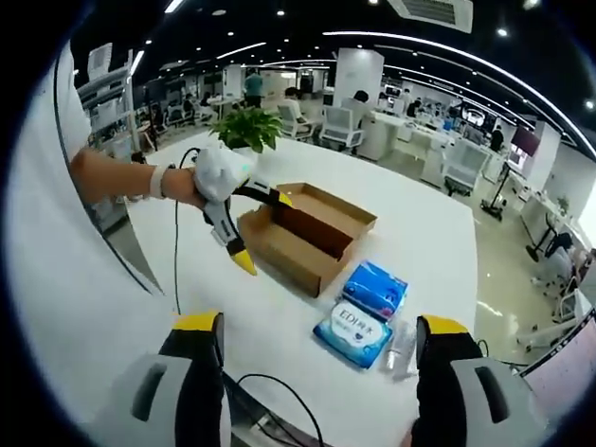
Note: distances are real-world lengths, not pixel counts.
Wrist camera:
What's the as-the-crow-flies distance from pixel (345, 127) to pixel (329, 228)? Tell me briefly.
The distance separating pixel (345, 127) and pixel (329, 228) is roughly 257.4 centimeters.
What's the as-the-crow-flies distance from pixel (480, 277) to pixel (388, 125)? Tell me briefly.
The distance separating pixel (480, 277) and pixel (388, 125) is roughly 278.3 centimeters.
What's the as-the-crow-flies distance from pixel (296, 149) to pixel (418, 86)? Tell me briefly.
The distance separating pixel (296, 149) and pixel (418, 86) is roughly 579.1 centimeters.
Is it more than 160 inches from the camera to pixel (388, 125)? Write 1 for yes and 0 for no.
0
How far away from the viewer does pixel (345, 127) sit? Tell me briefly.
The depth of pixel (345, 127) is 260.5 centimeters.
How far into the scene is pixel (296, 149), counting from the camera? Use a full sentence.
Relative to the camera, pixel (296, 149) sits at a depth of 126.5 centimeters.
